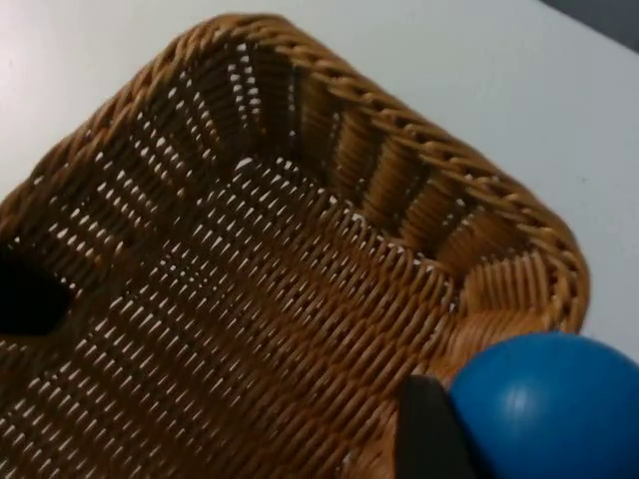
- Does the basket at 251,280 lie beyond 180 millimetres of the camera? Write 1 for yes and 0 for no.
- 1
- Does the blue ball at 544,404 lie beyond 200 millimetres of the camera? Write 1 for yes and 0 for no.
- 0
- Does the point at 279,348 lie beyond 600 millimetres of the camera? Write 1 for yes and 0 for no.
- 0
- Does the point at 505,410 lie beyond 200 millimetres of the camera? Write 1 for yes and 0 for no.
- 0
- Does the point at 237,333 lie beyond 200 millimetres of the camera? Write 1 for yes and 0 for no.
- 1
